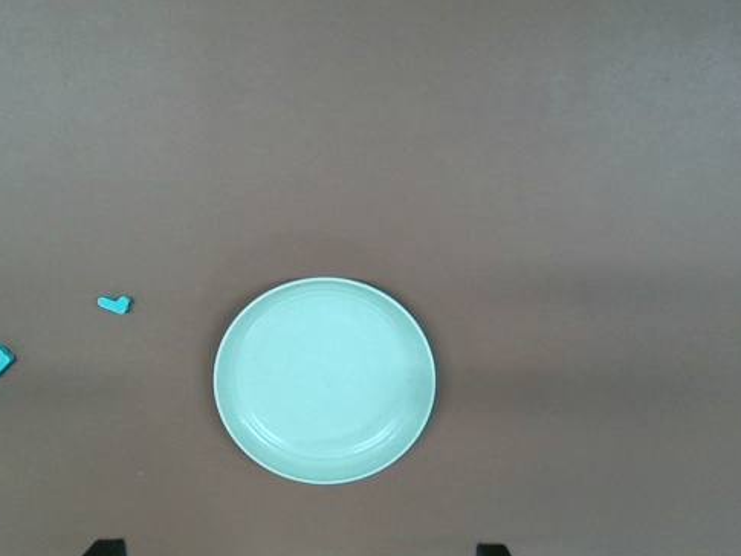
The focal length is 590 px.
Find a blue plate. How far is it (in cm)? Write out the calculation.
Pixel: (323, 370)
Edges: (214, 381), (434, 381)
Size in the image = 434 − 214 = 220 px
Real size ≈ 19.7 cm
Depth = focal length × real size ÷ size in the image = 590 × 19.7 ÷ 220 = 52.8 cm
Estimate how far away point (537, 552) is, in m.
0.609
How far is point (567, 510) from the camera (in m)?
0.594
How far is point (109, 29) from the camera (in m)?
0.462
